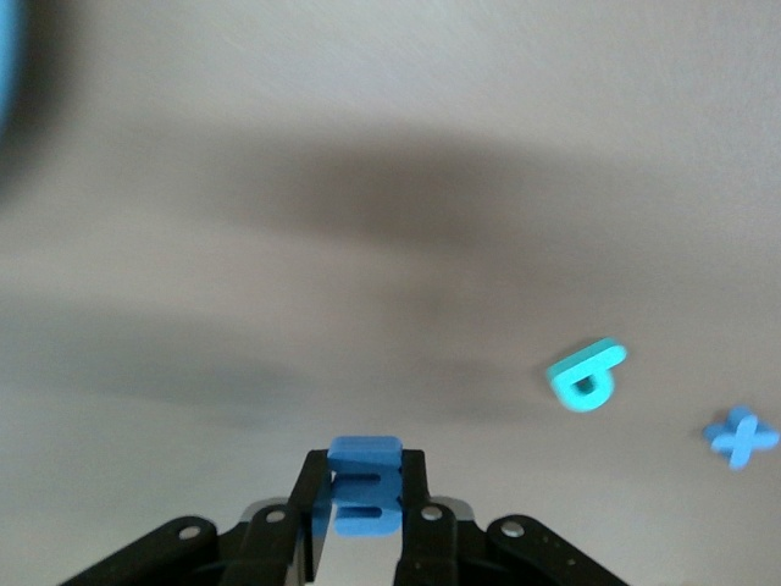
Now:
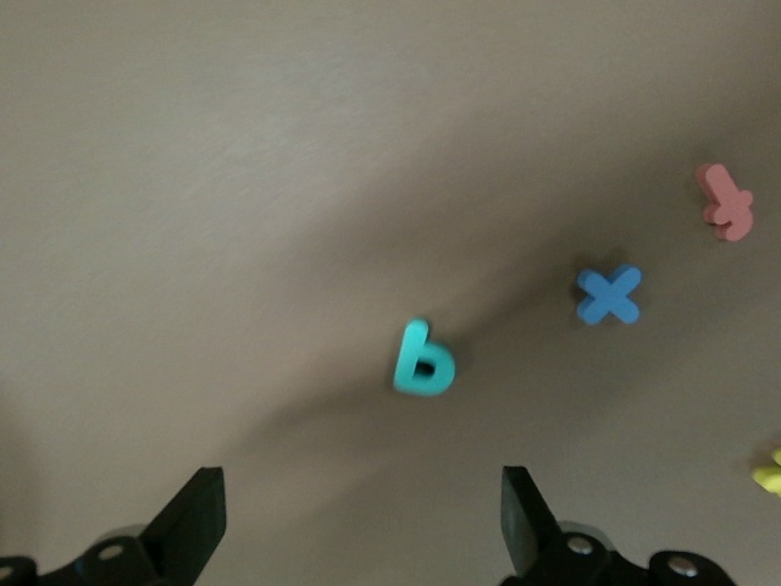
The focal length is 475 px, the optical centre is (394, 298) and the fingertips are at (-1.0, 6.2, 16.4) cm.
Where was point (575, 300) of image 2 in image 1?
[712, 421]
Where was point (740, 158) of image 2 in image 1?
out of view
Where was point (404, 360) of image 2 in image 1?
[579, 369]
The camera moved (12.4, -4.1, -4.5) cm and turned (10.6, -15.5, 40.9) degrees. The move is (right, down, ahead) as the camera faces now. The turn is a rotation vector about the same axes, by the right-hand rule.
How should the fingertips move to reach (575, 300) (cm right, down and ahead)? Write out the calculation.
Match in image 1: (712, 421)
Lens distortion: small
With the camera's turn undone = (712, 421) rotated by (-10.6, 15.5, -40.9) degrees = (987, 186)
Disparity in x = 987 - 575 = 412 px
Pixels from centre = 987 - 394 = 593 px
Depth = (focal length * move right - pixels from centre * move ahead) / disparity = (475 * 12.4 - 593 * (-4.5)) / 412 = (5890 - (-2668.5)) / 412 = 8558.5 / 412 = 20.8 cm
Right of the camera = (x - centre x) * depth / focal length = (575 - 394) * 20.8 / 475 = 7.9 cm
Down from the camera = (y - centre y) * depth / focal length = (300 - 298) * 20.8 / 475 = 0.1 cm
From the fingertips = (right, down, depth) - fingertips = (7.9, 0.1, 20.8) - (-1.0, 6.2, 16.4) = (8.9, -6.1, 4.4) cm
Would closing now pinch that exact spot? no
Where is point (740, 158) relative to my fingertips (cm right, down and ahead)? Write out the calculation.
Match in image 1: out of view, so can't triangulate
Depth by eye ≈ 19.2 cm
Right of the camera ≈ 14.2 cm
Down from the camera ≈ -5.7 cm
From the fingertips = (right, down, depth) - fingertips = (14.2, -5.7, 19.2) - (-1.0, 6.2, 16.4) = (15.2, -11.9, 2.8) cm
Would closing now pinch that exact spot? no
